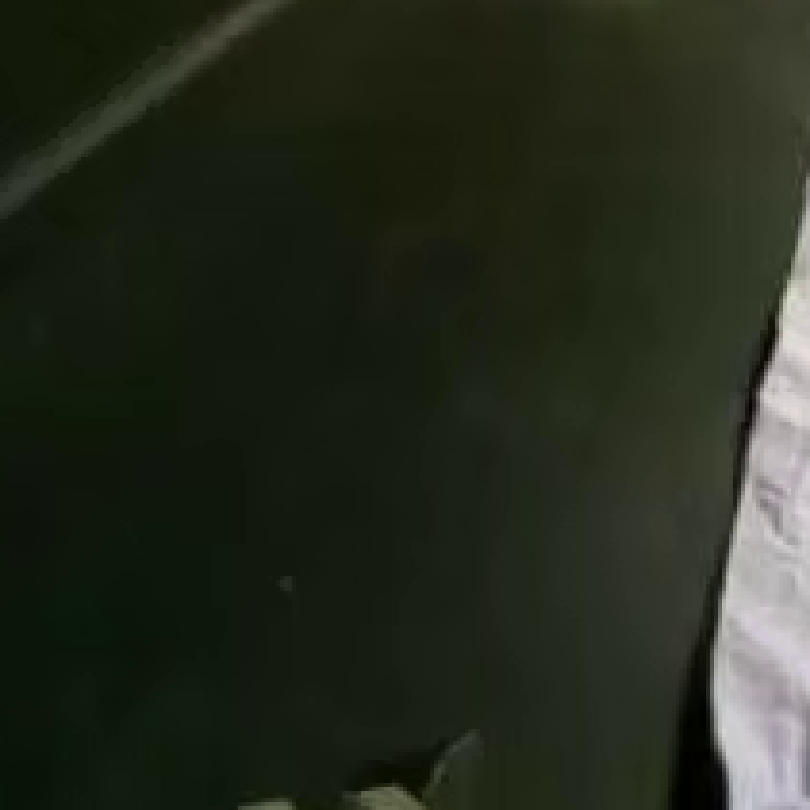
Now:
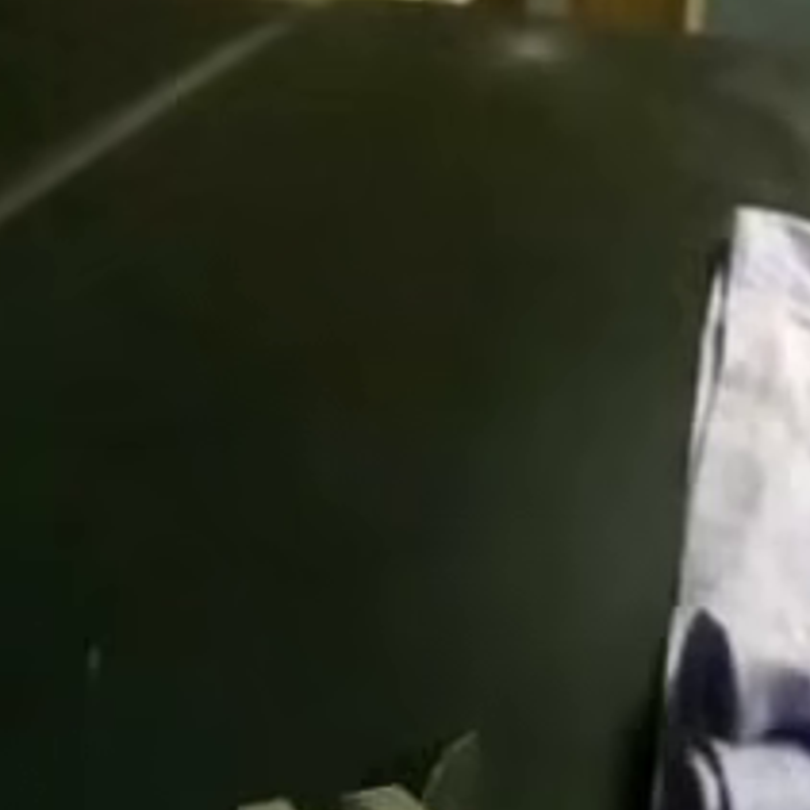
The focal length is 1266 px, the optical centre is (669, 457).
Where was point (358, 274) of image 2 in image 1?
[484, 204]
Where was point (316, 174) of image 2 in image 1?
[430, 97]
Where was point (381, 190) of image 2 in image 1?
[496, 118]
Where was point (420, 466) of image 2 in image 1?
[568, 403]
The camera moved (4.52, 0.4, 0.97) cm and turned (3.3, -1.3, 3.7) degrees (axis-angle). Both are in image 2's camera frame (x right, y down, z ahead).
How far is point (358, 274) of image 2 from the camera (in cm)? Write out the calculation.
Match in image 1: (484, 204)
Lens distortion: small
With the camera's turn undone = (484, 204) rotated by (-3.3, 1.3, -3.7) degrees = (501, 291)
Parallax in x = 501 − 358 = 143 px
Pixels from centre = 501 − 669 = -168 px
Depth = (focal length × move right − pixels from centre × move ahead) / parallax = (1266 × 4.52 − (-168) × 0.97) / 143 = (5722.32 − (-162.96)) / 143 = 5885.28 / 143 = 41.2 cm
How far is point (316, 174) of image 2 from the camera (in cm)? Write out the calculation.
Match in image 1: (430, 97)
Lens distortion: small
With the camera's turn undone = (430, 97) rotated by (-3.3, 1.3, -3.7) degrees = (443, 191)
Parallax in x = 443 − 316 = 127 px
Pixels from centre = 443 − 669 = -226 px
Depth = (focal length × move right − pixels from centre × move ahead) / parallax = (1266 × 4.52 − (-226) × 0.97) / 127 = (5722.32 − (-219.22)) / 127 = 5941.54 / 127 = 46.8 cm
